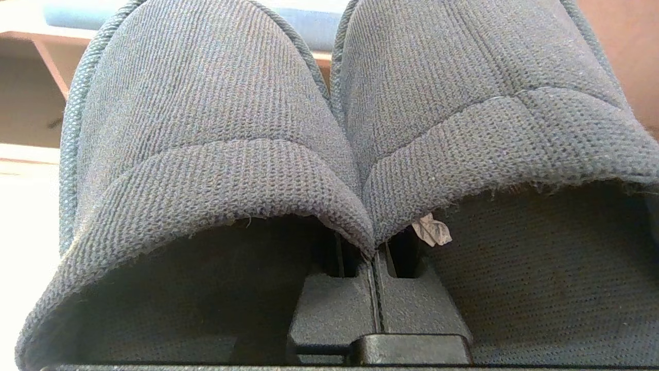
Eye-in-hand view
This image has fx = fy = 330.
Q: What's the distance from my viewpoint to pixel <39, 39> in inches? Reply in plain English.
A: Pixel <39, 39> appears at a camera distance of 25.0 inches.
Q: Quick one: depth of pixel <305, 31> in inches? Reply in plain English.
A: Pixel <305, 31> sits 24.9 inches from the camera.
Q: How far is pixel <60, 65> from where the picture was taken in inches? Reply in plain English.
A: The camera is separated from pixel <60, 65> by 26.4 inches.
